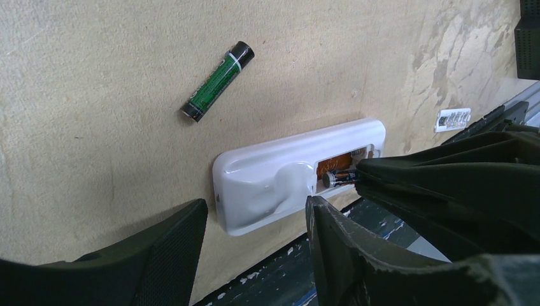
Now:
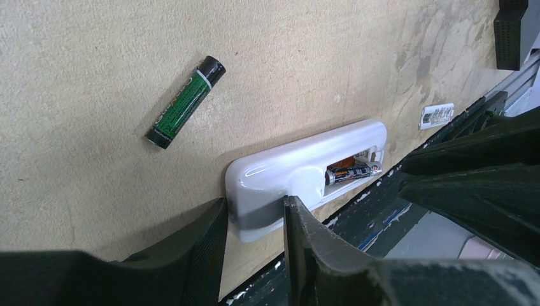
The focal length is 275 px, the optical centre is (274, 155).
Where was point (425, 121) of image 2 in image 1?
[441, 124]
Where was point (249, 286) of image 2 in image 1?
[263, 268]
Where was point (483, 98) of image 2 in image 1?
[502, 107]
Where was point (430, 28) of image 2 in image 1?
[448, 32]
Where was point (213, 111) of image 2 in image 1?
[241, 93]
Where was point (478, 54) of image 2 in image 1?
[498, 61]
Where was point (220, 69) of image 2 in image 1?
[250, 53]
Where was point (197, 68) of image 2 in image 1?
[230, 51]
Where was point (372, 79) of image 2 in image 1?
[389, 77]
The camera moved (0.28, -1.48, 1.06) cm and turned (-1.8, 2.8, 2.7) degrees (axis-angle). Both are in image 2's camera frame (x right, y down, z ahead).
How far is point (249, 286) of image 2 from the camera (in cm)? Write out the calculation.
In image 1: (263, 268)
Lens distortion: small
With the camera's turn undone = (263, 268) rotated by (1.8, -2.8, -2.7) degrees = (255, 259)
Disparity in y = 259 - 286 = -27 px
Pixels from centre = 259 - 155 = 104 px
Depth = (focal length * move down - pixels from centre * move ahead) / disparity = (275 * (-1.48) - 104 * 1.06) / (-27) = (-407 - 110.24) / (-27) = -517.24 / (-27) = 19.2 cm
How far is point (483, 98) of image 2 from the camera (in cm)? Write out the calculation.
In image 1: (502, 107)
Lens distortion: small
With the camera's turn undone = (502, 107) rotated by (1.8, -2.8, -2.7) degrees = (479, 90)
Disparity in y = 90 - 98 = -8 px, too small to triangulate
Estimated depth ≈ 38.9 cm
